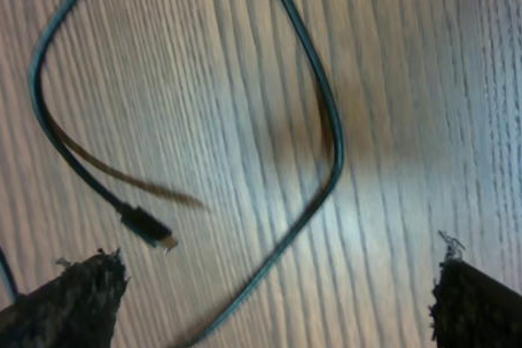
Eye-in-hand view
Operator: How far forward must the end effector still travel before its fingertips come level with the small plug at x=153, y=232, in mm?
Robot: 89 mm
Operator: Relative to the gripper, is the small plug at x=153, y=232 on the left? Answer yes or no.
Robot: yes
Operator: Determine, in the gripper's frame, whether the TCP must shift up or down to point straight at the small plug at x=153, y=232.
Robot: down
